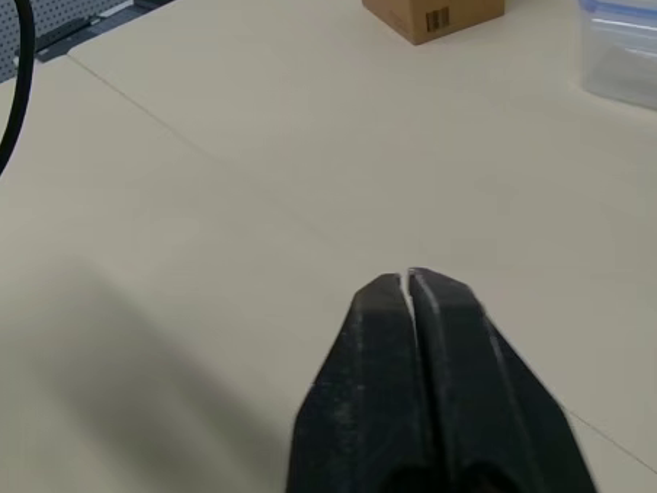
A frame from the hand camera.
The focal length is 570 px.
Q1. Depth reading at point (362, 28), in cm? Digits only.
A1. 58.9

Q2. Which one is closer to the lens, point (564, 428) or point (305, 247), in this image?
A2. point (564, 428)

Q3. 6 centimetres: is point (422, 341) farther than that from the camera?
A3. Yes

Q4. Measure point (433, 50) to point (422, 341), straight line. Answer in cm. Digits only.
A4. 50.3

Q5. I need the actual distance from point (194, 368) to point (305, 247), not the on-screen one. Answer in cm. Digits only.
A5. 10.4

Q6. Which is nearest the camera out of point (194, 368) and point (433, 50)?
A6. point (194, 368)

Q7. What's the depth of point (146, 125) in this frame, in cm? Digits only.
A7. 53.8

